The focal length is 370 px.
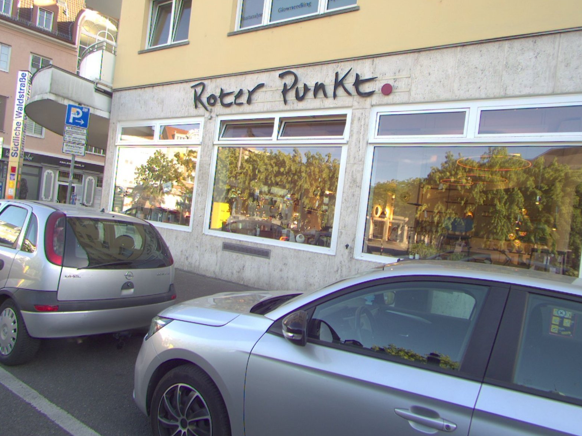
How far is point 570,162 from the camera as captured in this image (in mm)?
8436

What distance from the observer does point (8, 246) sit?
3.75 metres

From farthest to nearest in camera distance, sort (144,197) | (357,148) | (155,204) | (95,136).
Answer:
1. (95,136)
2. (144,197)
3. (155,204)
4. (357,148)

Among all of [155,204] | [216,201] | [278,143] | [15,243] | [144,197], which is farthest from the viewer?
[144,197]

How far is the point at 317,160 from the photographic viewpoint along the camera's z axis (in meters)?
12.6

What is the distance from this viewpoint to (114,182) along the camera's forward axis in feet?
33.0

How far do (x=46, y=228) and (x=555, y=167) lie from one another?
40.6 ft

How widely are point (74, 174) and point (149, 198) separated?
18999 millimetres

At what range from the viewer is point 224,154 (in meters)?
8.55

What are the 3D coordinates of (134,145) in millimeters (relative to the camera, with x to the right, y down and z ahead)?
(-4106, -1837, 9644)

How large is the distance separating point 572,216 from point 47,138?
27699 mm

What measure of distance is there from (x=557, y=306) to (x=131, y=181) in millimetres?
10864

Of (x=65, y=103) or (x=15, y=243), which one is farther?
(x=65, y=103)

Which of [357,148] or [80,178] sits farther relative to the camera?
[80,178]

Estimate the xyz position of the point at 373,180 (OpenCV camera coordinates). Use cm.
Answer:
(152, -67, 673)

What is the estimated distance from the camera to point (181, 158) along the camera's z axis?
1546cm

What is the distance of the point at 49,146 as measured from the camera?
24.1 meters

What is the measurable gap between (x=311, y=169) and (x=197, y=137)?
3893 mm

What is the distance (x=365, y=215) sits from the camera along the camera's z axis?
641 cm

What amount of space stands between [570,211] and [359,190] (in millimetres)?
4804

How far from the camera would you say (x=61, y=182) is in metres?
25.4

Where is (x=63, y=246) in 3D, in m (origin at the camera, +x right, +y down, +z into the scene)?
(-2.03, 0.25, 3.25)
